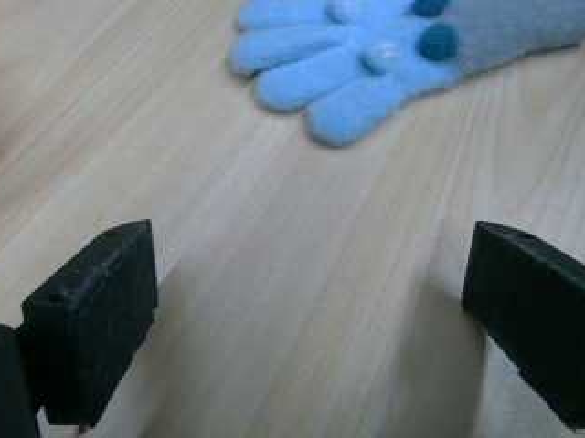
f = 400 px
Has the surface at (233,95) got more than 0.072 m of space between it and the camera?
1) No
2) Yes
2
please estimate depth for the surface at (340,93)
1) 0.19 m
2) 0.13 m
2
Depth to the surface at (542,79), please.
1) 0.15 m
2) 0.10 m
1
